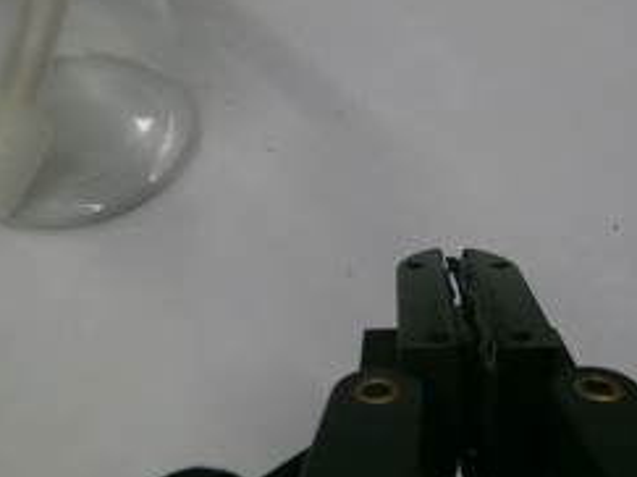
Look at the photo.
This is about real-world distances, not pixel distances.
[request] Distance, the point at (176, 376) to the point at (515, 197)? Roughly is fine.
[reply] 11 cm
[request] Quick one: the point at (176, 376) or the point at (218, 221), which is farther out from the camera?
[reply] The point at (218, 221)
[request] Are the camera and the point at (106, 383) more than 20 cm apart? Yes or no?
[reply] No
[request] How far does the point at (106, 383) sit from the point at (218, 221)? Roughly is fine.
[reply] 5 cm
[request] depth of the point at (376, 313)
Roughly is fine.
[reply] 16 cm
